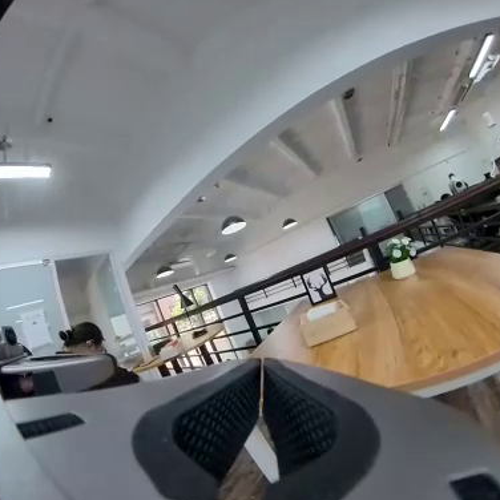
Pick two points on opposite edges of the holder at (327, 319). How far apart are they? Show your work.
Physical size ≈ 16.5 cm
Opposite edges: (300, 332), (349, 312)
Size in the image = √((349 − 300)² + (332 − 312)²) = 53 px
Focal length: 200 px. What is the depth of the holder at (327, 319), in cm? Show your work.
Depth = focal length × physical size ÷ size in the image = 200 × 16.5 ÷ 53 = 62.3 cm
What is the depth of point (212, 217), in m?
5.794
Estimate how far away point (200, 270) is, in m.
6.471
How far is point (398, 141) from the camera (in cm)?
474.7
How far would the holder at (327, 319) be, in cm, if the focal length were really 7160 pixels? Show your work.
Depth = focal length × physical size ÷ size in the image = 7160 × 16.5 ÷ 53 = 2229.1 cm
